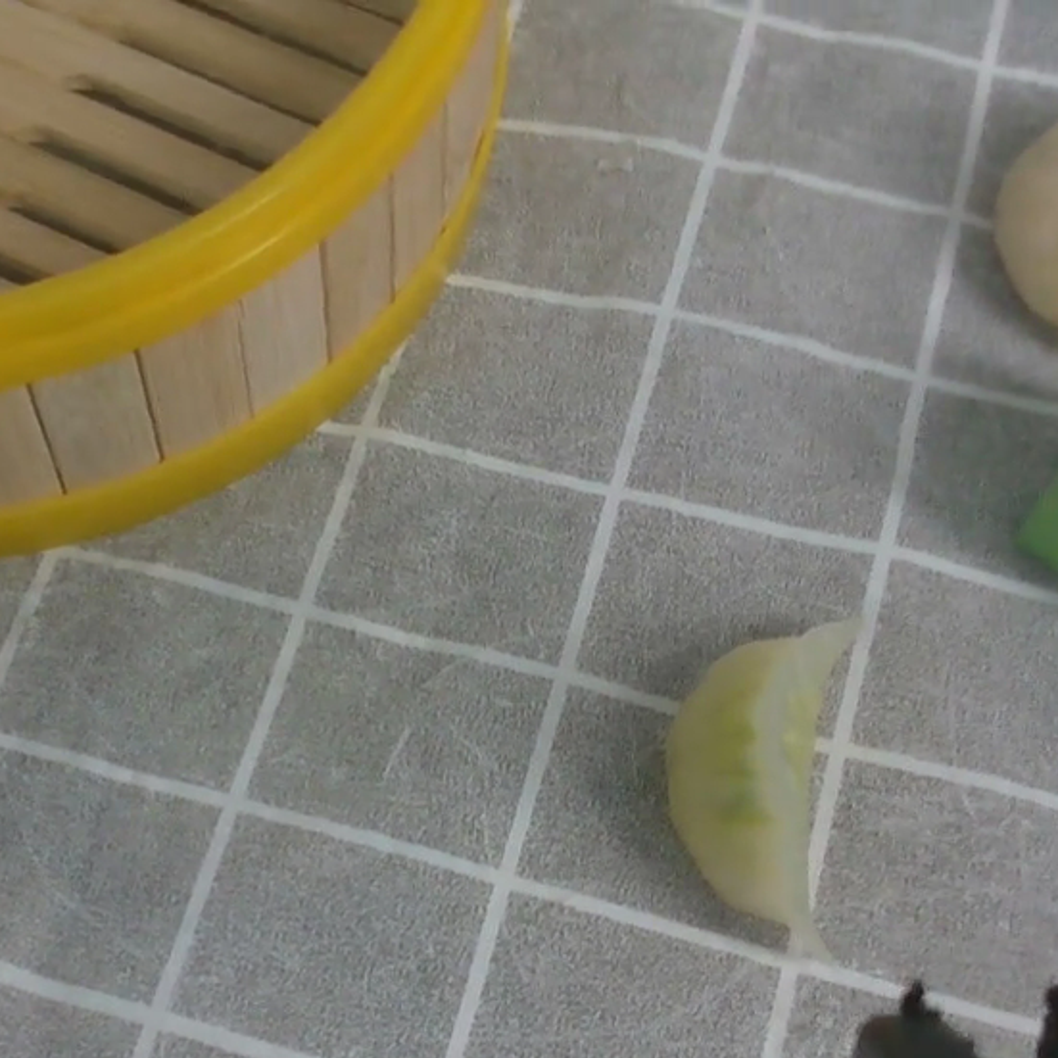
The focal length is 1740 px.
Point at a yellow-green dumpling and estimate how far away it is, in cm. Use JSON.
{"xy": [749, 776], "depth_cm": 28.0}
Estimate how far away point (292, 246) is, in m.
0.28
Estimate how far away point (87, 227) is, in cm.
33.2
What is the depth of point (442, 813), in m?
0.30
